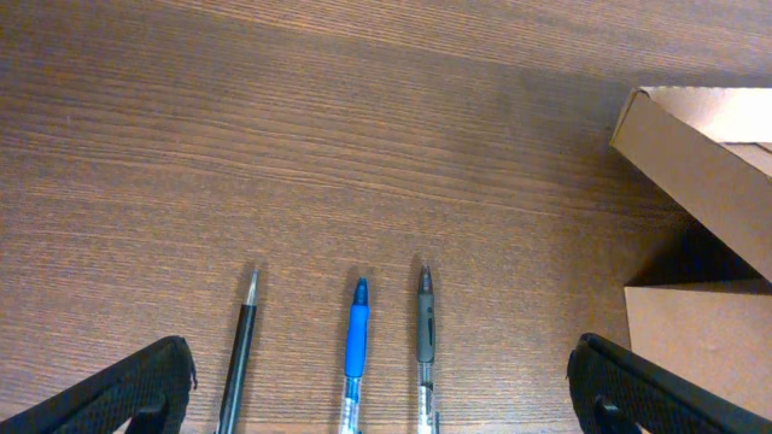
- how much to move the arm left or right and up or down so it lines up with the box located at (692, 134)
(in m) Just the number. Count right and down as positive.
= (+0.166, -0.020)
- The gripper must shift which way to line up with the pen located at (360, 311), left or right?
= left
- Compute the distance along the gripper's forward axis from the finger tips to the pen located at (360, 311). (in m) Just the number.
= 0.113
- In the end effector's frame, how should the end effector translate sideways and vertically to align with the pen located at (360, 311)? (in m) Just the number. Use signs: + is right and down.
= (-0.016, +0.079)
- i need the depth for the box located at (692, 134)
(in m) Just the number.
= 0.210
